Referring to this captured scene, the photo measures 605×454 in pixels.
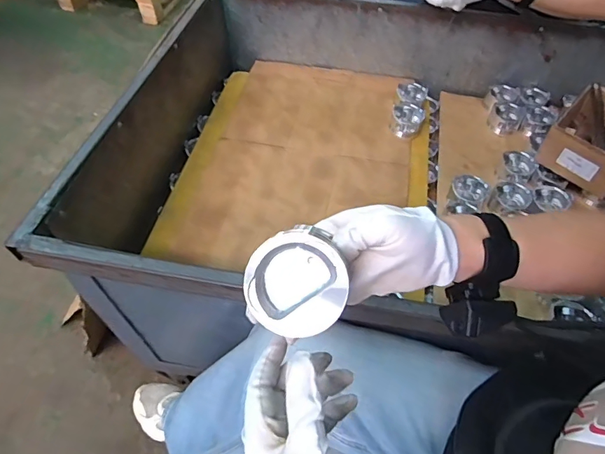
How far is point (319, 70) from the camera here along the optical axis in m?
1.097

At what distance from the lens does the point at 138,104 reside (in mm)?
770

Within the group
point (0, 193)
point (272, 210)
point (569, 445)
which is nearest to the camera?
point (569, 445)

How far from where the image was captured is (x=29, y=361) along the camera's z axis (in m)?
1.200

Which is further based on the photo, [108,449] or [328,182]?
[108,449]

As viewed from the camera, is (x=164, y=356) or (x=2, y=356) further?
(x=2, y=356)

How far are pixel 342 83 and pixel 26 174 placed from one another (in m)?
1.193

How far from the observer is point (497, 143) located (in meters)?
0.965

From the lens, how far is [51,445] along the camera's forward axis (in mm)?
1058

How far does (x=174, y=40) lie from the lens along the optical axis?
33.26 inches

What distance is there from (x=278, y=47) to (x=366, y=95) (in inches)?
10.45

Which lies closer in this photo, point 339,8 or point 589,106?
point 589,106

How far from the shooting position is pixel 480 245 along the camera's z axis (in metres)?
0.348

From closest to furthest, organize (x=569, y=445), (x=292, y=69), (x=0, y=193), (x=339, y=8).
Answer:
(x=569, y=445) < (x=339, y=8) < (x=292, y=69) < (x=0, y=193)

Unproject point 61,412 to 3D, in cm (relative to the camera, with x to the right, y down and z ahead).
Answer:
(-58.6, 45.1, 110.7)

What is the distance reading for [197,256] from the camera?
2.570 ft

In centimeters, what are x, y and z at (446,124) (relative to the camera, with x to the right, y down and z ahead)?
(35.1, -25.0, 101.1)

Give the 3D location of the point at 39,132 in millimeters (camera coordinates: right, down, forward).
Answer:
(-1012, -370, 1696)

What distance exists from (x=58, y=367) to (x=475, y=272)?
3.885ft

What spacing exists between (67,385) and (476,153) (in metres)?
1.163

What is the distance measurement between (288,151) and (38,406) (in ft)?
2.915

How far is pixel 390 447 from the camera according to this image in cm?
49.5

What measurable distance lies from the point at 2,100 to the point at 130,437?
65.66 inches
